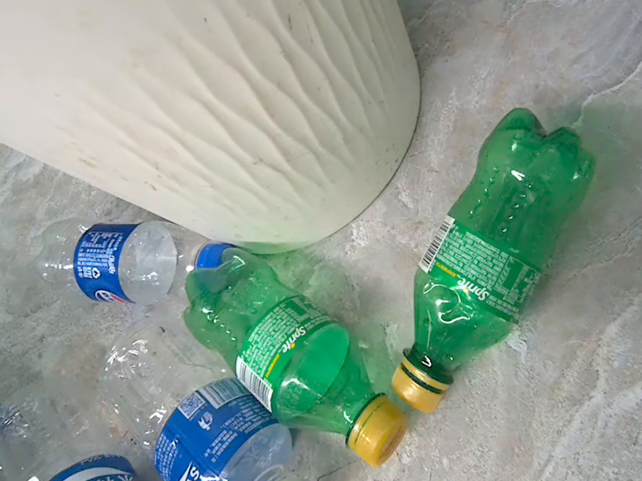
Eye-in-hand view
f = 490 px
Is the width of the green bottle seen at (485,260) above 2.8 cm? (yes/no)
yes
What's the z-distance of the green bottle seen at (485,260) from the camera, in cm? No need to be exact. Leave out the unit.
25
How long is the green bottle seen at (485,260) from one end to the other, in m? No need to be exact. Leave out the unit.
0.15
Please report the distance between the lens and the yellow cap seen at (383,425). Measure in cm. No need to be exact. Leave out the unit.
25
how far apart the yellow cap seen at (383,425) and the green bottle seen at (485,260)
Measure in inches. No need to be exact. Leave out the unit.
4
